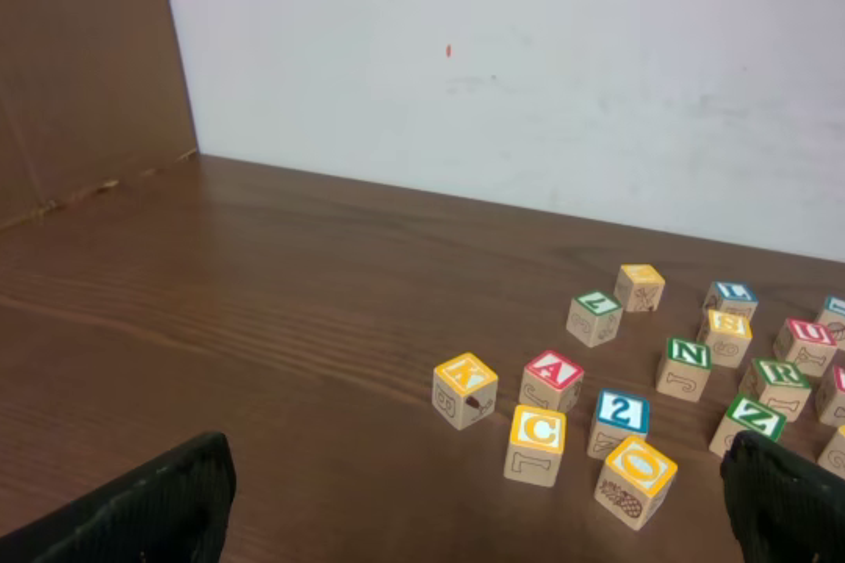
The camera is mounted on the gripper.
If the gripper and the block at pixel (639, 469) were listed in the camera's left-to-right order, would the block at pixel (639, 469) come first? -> no
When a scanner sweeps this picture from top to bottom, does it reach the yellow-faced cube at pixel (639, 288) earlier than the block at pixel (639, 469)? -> yes
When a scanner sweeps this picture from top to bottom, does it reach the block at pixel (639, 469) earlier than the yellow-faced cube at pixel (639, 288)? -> no
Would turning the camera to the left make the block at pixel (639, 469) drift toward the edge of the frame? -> yes
